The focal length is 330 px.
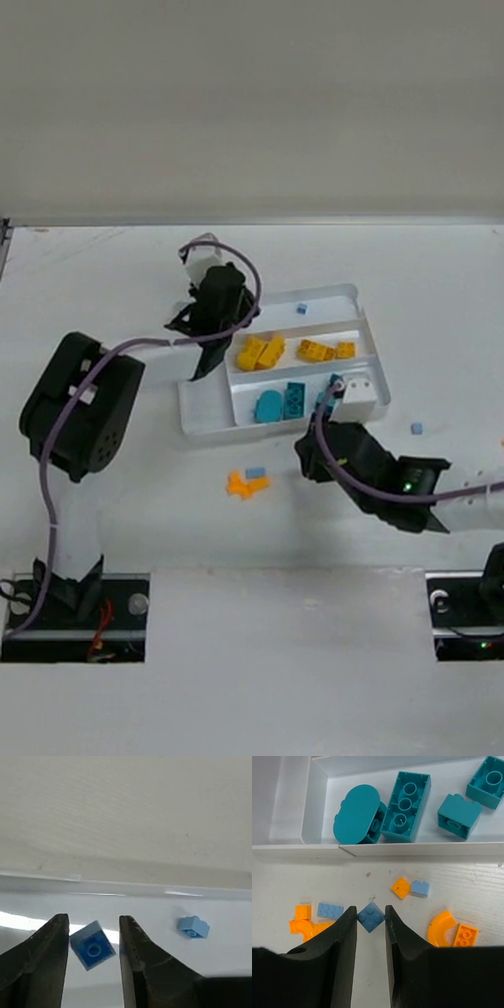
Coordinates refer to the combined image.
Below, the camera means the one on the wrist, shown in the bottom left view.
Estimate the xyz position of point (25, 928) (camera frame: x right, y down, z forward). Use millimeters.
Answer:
(-59, 27, 194)

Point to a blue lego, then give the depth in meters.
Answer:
(93, 945), 0.150 meters

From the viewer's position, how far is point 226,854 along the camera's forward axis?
0.969ft

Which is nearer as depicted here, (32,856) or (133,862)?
(32,856)

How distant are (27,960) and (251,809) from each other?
0.29 metres

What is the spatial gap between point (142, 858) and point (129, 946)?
0.494ft

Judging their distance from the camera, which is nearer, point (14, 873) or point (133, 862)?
point (14, 873)

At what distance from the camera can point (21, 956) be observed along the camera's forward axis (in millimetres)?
94

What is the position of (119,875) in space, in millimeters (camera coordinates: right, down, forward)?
(-5, -4, 237)

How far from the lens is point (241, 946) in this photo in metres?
0.28

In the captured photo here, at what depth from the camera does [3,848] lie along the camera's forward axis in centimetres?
20.0

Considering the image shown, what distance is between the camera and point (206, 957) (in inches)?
10.26

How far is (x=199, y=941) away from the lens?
260mm

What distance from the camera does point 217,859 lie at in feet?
0.95

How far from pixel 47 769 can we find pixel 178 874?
124mm

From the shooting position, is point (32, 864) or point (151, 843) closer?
point (32, 864)

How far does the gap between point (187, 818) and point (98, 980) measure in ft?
0.49

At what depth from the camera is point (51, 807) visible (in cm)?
22.0
